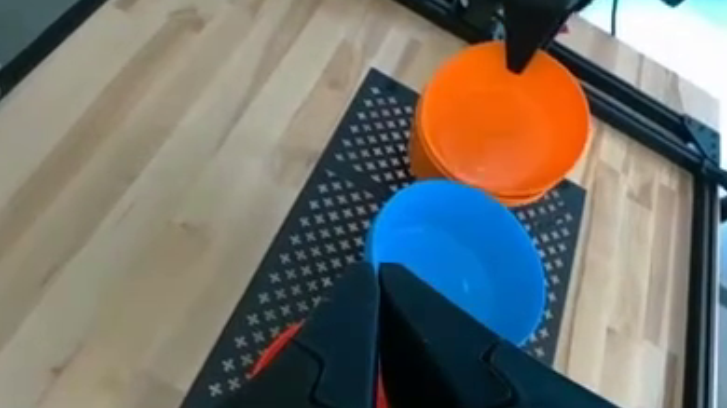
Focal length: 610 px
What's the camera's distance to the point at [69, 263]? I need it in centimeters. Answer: 48.2 centimeters.
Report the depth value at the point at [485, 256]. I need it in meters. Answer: The camera is 0.415 meters from the point at [485, 256].
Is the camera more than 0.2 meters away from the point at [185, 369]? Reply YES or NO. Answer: YES
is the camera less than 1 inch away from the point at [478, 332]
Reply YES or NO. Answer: NO
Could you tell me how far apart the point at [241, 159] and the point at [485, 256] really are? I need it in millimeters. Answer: Looks like 276 millimeters.
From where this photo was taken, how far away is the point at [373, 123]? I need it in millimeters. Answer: Roughly 490 millimeters from the viewpoint.
